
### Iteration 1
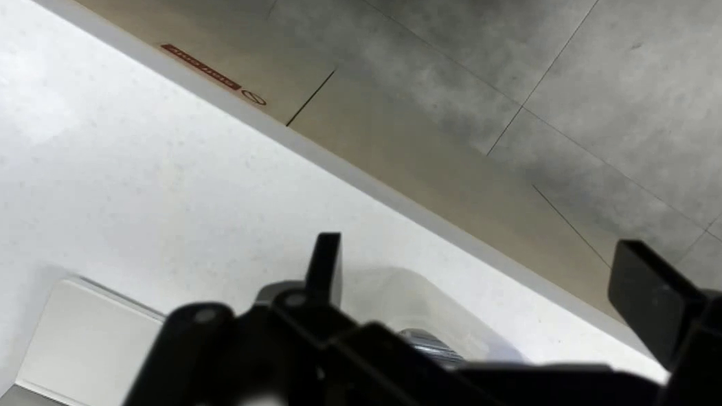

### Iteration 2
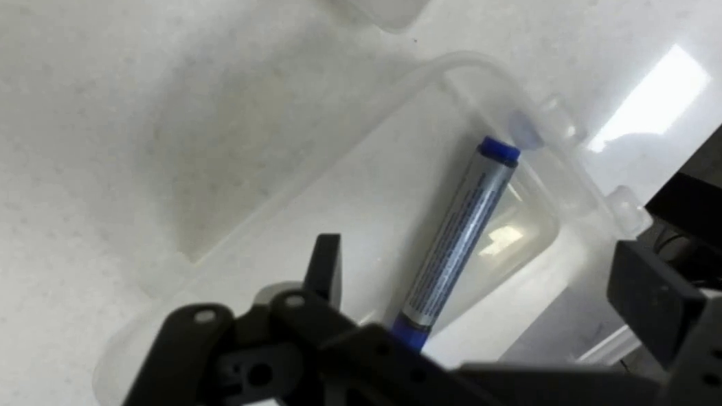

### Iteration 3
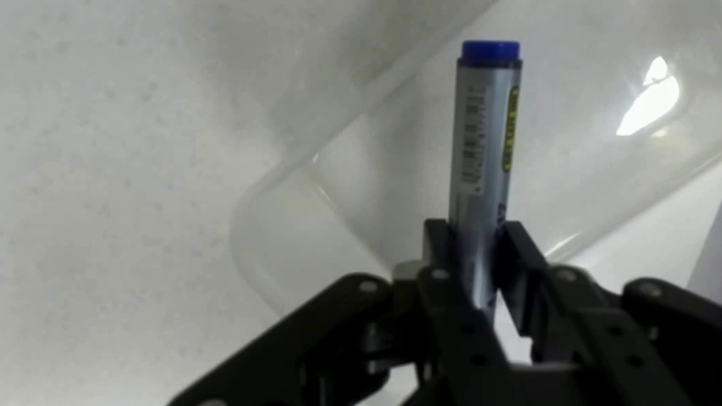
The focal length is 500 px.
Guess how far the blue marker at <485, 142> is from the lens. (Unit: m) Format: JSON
{"result_m": 0.144}
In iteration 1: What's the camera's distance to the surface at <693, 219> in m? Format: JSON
{"result_m": 1.263}
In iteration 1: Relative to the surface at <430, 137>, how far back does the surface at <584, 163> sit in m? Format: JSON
{"result_m": 0.387}
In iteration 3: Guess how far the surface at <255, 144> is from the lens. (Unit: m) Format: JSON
{"result_m": 0.208}
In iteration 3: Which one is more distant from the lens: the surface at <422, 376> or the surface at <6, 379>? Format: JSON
{"result": "surface at <6, 379>"}
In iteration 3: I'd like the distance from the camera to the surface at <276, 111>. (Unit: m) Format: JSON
{"result_m": 0.202}
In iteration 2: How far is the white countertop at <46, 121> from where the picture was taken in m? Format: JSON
{"result_m": 0.224}
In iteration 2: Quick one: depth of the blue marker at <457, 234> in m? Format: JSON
{"result_m": 0.225}
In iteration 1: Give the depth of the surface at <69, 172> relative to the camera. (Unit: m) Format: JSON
{"result_m": 0.339}
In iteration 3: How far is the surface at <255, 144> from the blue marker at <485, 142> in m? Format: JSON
{"result_m": 0.102}
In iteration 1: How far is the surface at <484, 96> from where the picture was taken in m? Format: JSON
{"result_m": 1.177}
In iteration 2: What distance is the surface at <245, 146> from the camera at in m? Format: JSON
{"result_m": 0.227}
